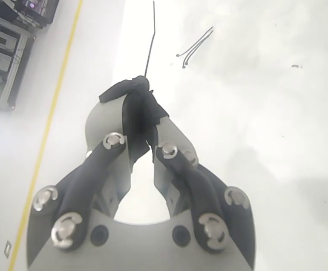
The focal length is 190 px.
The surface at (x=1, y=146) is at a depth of 2544 mm.
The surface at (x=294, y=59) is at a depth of 276 mm.
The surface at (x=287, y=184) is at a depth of 273 mm.
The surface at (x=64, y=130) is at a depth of 1759 mm.
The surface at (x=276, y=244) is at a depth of 276 mm.
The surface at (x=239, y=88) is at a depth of 312 mm.
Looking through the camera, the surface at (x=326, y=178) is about 254 mm away.
